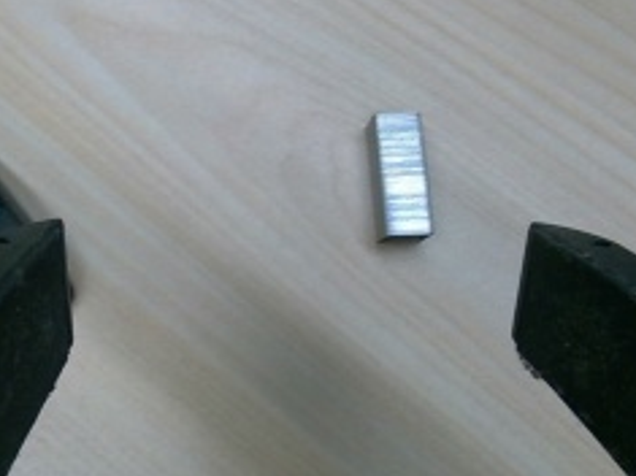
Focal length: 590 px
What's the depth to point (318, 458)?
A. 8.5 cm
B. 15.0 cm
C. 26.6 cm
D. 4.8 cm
B. 15.0 cm
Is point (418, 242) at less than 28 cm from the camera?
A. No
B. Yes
B. Yes
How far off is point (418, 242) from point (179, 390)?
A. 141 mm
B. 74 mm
B. 74 mm
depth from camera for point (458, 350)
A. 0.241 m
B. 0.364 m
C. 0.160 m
C. 0.160 m
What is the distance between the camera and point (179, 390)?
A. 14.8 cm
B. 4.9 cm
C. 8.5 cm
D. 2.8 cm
A. 14.8 cm
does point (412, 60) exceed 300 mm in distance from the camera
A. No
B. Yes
A. No
